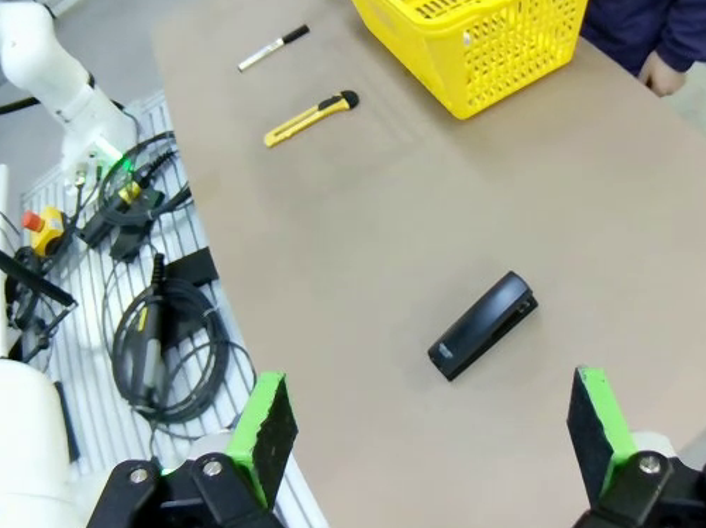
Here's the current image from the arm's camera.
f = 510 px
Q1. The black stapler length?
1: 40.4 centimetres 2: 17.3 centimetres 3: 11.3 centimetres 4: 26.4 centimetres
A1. 3: 11.3 centimetres

